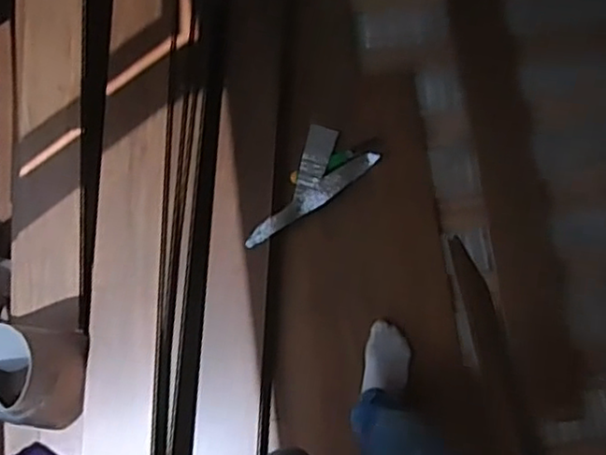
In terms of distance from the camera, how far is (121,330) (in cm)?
125.3

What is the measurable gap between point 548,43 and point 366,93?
0.425 m

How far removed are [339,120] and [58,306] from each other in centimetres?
69.0

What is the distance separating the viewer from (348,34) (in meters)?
1.426

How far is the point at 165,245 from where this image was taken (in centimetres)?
127.8

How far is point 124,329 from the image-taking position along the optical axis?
1251 mm

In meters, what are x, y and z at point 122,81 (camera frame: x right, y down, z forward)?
(-0.364, -0.299, 1.291)

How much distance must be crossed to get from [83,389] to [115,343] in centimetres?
10.3

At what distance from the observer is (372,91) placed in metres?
1.417

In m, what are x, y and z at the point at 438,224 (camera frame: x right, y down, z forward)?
(0.296, -0.011, 1.377)

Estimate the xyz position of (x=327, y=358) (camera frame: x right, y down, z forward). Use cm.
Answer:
(5.5, 26.6, 137.1)

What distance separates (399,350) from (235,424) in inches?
14.17

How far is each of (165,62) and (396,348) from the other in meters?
0.759

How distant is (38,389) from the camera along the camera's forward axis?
1.151 meters

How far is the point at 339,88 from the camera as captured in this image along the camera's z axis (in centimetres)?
141.8

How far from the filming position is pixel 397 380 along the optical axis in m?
1.344

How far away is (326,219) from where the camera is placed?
1391 mm

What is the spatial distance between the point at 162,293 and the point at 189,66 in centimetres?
46.1
